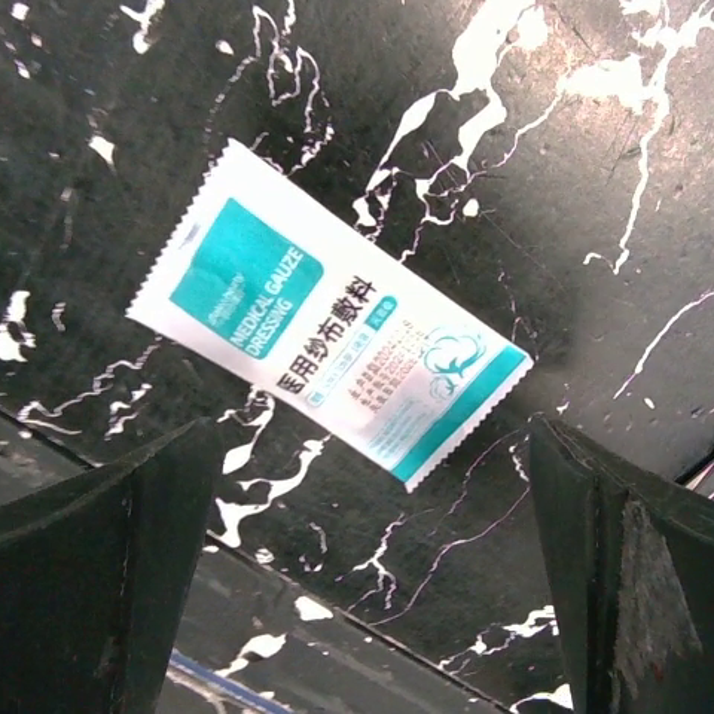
- How big is the gap between the gripper tips and the medical gauze dressing packet at pixel [264, 283]?
- 5.2 centimeters.
